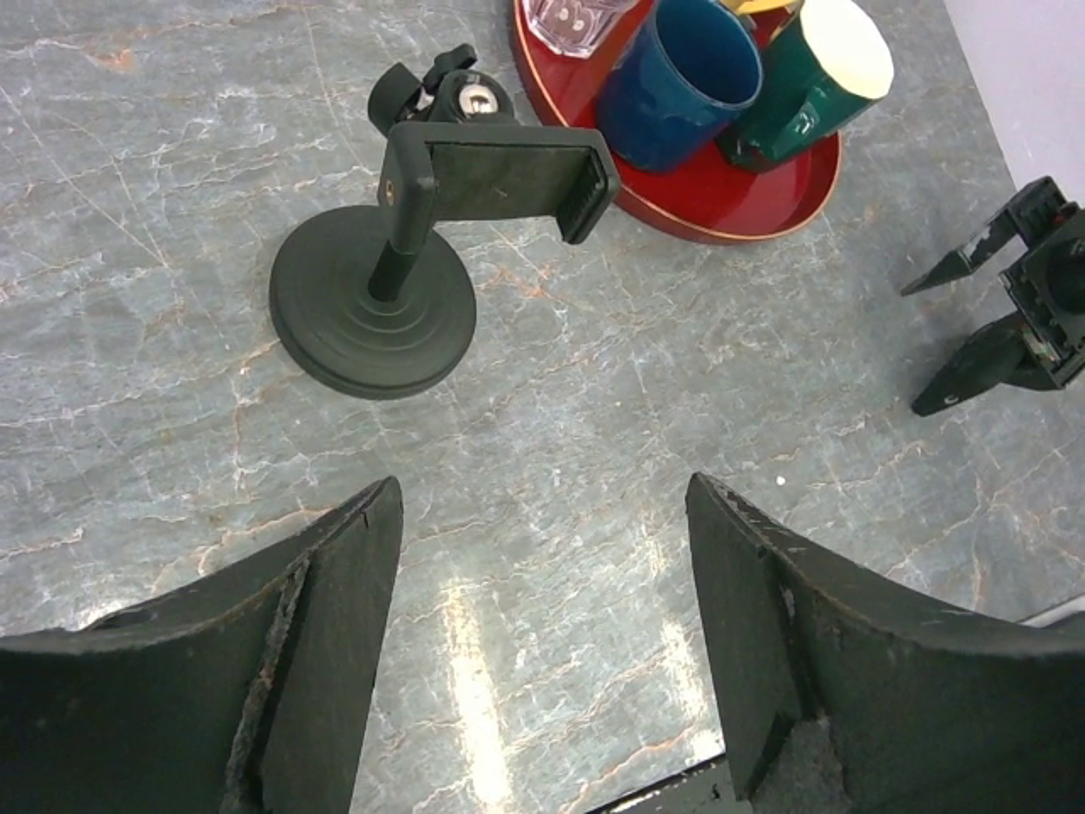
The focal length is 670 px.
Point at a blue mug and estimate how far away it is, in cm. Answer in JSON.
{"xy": [656, 122], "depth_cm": 43.6}
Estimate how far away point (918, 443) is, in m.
0.540
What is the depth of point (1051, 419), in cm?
63.3
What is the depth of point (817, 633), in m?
0.076
